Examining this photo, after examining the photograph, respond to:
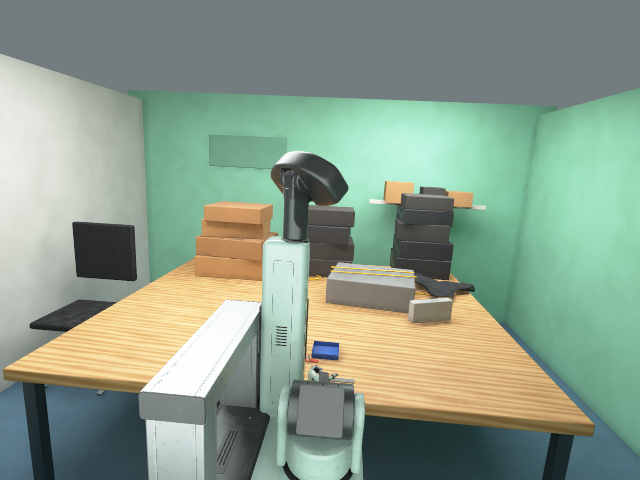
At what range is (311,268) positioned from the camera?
3291mm

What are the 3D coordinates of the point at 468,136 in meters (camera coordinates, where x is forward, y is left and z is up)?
(4.007, -1.609, 1.121)

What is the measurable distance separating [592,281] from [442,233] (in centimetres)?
118.6

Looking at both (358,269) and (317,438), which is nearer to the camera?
(317,438)

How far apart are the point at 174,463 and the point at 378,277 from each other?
2.217 m

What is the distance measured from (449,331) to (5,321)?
310.2cm

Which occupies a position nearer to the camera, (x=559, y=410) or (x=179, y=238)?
(x=559, y=410)

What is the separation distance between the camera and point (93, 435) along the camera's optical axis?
230.3cm

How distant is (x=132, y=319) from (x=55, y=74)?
2.186 meters

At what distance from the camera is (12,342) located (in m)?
2.739

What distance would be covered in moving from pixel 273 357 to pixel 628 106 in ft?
10.321

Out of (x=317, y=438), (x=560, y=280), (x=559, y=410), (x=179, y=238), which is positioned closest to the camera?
(x=317, y=438)

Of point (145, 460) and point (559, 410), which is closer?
point (559, 410)

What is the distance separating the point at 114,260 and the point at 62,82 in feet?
5.053

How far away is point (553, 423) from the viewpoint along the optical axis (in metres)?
1.516

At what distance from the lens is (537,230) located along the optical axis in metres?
3.792

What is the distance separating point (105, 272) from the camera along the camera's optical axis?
2.994m

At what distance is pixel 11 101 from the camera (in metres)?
2.607

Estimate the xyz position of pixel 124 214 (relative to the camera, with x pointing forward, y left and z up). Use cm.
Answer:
(401.6, 212.3, 27.7)

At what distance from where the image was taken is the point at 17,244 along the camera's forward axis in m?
2.728

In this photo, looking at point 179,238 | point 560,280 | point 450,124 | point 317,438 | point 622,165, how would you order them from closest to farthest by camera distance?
point 317,438 → point 622,165 → point 560,280 → point 450,124 → point 179,238

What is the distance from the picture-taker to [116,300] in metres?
3.972

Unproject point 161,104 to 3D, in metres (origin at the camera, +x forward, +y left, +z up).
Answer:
(4.204, 1.802, 1.540)
